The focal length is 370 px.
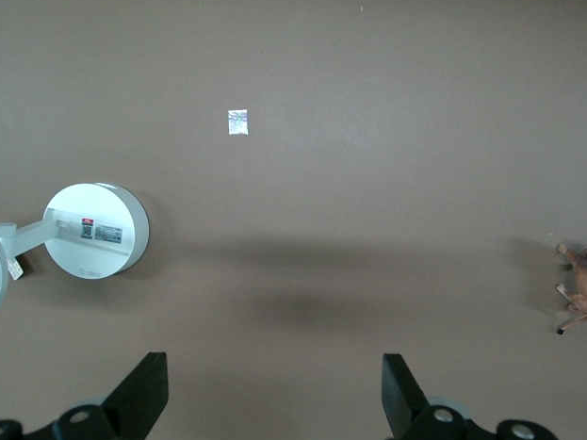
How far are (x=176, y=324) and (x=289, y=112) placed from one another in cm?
30.8

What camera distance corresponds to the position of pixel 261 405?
1.584 feet

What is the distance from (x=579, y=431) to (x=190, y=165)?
1.955ft

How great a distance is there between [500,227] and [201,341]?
1.327 feet

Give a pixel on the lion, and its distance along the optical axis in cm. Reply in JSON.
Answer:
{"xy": [582, 291], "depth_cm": 40.0}

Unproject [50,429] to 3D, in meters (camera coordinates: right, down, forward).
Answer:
(-0.070, 0.060, 0.105)

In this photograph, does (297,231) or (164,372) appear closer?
(164,372)

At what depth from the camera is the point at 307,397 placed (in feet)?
1.565

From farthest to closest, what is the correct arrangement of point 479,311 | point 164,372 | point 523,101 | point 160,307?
point 160,307 → point 479,311 → point 523,101 → point 164,372

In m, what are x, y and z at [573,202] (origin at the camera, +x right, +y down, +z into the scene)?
(0.334, -0.021, 0.427)

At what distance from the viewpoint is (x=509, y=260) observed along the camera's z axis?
440 millimetres

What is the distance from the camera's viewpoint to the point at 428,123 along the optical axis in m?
0.430

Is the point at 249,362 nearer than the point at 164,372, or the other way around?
the point at 164,372

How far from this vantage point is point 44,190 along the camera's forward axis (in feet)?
1.547

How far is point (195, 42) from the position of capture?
1.436ft

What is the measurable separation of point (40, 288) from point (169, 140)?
0.267 meters

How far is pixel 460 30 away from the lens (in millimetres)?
416

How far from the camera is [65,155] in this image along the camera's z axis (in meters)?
0.464
